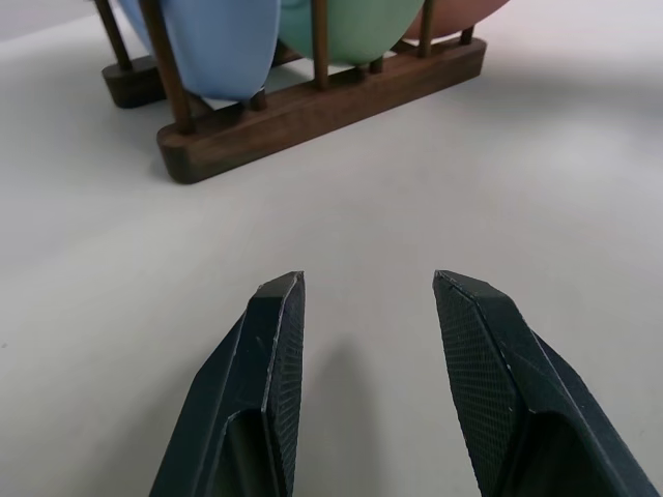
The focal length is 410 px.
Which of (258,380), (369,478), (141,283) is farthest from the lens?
(141,283)

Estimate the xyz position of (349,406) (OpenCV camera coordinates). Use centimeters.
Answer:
(0.5, 4.5, 11.7)

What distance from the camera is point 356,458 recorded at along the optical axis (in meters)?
0.11

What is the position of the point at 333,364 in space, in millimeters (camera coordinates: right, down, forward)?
(0, 36, 127)

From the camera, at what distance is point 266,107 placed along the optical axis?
0.21 metres

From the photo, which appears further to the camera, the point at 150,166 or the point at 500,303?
the point at 150,166

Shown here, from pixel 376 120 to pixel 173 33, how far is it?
0.12 m

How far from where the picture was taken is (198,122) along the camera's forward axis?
202 millimetres

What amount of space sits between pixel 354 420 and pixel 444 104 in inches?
8.42

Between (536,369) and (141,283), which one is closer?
(536,369)

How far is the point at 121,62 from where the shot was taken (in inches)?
9.78

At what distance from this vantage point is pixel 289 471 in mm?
74

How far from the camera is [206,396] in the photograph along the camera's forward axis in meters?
0.06

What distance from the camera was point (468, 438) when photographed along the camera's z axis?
82 mm

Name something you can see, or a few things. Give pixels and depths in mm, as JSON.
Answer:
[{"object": "rack", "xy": [310, 103], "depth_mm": 217}]

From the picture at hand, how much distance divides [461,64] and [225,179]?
17.5cm

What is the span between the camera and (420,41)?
0.25m

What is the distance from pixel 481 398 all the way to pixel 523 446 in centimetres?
1.2
